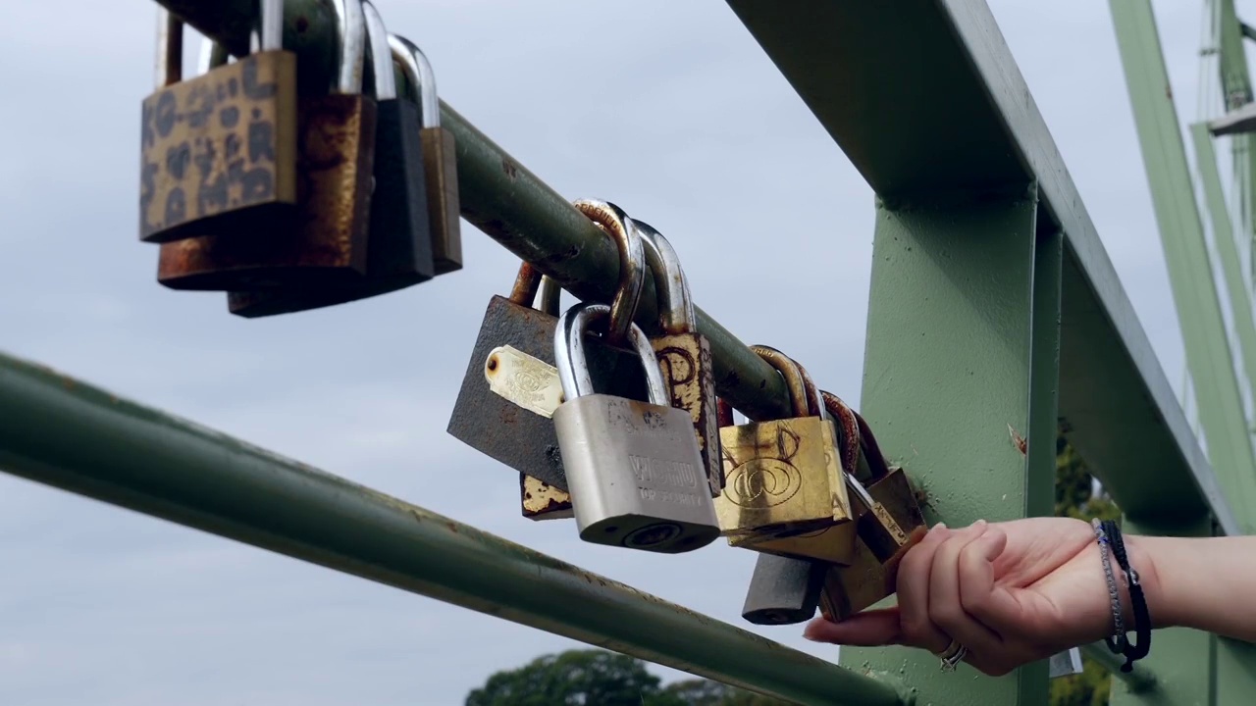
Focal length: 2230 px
Prompt: Give an estimate of the overall length of the brass padlock located at 682,349. Measure in metres.
Response: 0.09 metres end to end.

Prompt: Give me the longest visible dimension of the silver padlock located at 627,452. Measure in metres.
Response: Best guess, 0.08 metres.

Prompt: Please tell me the depth of the silver padlock located at 627,452 as seen from the camera. Measure in metres.
Response: That's 0.64 metres.

